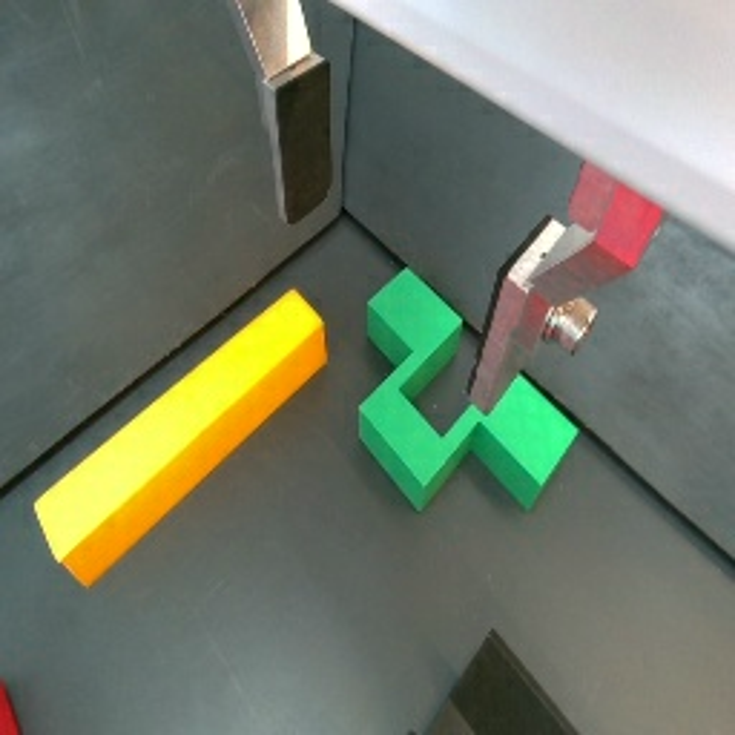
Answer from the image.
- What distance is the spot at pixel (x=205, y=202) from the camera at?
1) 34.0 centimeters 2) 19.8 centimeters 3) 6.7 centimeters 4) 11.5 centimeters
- 1
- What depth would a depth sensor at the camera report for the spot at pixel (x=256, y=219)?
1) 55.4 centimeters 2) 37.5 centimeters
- 2
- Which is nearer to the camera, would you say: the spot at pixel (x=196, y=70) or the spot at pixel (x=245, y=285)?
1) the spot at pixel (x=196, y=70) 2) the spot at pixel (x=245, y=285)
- 1
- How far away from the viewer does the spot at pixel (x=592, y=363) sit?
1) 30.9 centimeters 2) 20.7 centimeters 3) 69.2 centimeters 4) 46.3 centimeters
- 1
